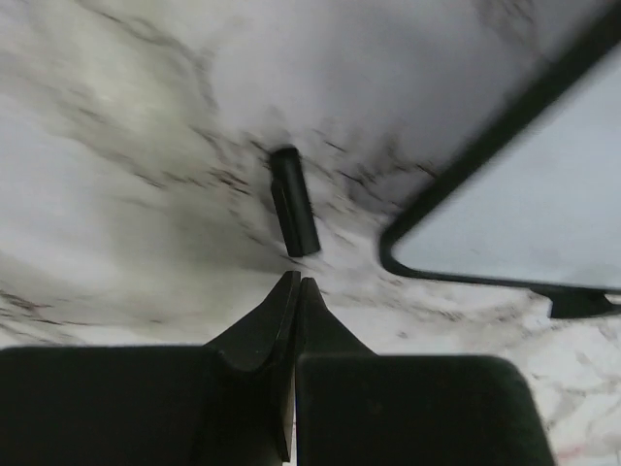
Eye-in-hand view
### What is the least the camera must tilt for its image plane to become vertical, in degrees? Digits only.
56

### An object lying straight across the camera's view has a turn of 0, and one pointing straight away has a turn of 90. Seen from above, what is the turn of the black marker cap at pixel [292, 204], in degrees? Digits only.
79

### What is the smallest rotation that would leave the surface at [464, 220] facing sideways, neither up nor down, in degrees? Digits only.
59

